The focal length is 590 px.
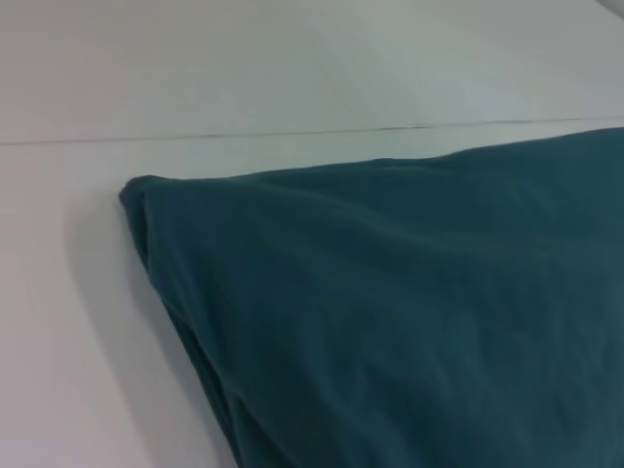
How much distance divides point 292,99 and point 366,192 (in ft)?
0.344

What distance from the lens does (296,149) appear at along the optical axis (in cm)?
38.2

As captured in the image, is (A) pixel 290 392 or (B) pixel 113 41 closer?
(A) pixel 290 392

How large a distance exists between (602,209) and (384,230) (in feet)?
0.657

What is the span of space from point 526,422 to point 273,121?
0.785 feet

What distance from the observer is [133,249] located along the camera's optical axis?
283mm

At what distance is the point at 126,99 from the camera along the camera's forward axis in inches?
14.46

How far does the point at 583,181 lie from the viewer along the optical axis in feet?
1.502

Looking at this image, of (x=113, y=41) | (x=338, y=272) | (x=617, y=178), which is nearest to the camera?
(x=338, y=272)

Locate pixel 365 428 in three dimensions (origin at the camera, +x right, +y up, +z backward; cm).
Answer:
(2.4, -7.6, -23.7)

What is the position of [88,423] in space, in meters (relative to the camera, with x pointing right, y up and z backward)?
(-0.078, -0.067, -0.217)

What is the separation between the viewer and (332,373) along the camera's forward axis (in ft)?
0.824

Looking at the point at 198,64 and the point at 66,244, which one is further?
the point at 198,64

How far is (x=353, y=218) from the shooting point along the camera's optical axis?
0.333 metres

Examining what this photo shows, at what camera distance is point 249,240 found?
0.294 m

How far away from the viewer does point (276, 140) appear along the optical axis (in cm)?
38.3

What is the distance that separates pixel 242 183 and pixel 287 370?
122mm

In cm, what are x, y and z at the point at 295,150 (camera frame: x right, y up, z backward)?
(-0.6, 5.6, -38.2)

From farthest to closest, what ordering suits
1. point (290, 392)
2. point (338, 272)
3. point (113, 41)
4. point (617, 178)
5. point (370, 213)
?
point (617, 178) > point (113, 41) > point (370, 213) > point (338, 272) > point (290, 392)

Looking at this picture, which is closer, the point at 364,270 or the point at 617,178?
the point at 364,270

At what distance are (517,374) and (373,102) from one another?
248 millimetres

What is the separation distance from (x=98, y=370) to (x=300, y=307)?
0.292 feet

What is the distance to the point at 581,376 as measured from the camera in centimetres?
30.1
